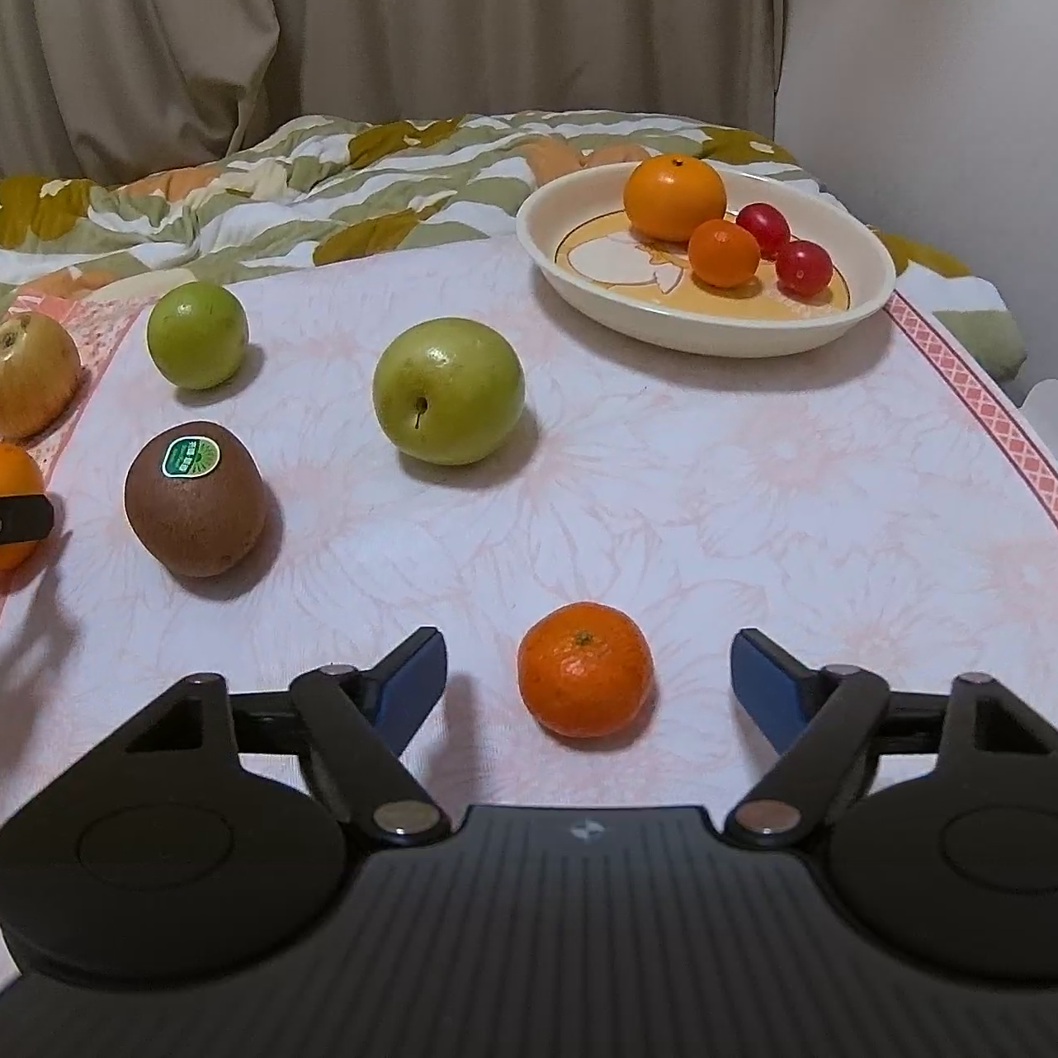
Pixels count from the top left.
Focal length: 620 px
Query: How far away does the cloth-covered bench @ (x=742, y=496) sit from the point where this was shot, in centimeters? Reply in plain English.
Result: Looking through the camera, the cloth-covered bench @ (x=742, y=496) is about 22.2 cm away.
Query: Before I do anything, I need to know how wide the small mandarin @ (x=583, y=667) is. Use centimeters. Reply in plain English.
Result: The true width of the small mandarin @ (x=583, y=667) is 3.3 cm.
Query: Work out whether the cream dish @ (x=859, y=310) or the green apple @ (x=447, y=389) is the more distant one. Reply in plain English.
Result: In terms of distance to the camera, between the cream dish @ (x=859, y=310) and the green apple @ (x=447, y=389) the larger belongs to the cream dish.
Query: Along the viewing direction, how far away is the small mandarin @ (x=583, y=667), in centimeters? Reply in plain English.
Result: The distance from the camera to the small mandarin @ (x=583, y=667) is 14.0 cm.
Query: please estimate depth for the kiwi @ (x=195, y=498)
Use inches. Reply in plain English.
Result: Looking through the camera, the kiwi @ (x=195, y=498) is about 6.7 in away.
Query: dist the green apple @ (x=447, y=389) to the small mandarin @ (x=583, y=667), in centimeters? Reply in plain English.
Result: The green apple @ (x=447, y=389) and the small mandarin @ (x=583, y=667) are 10.5 cm apart.
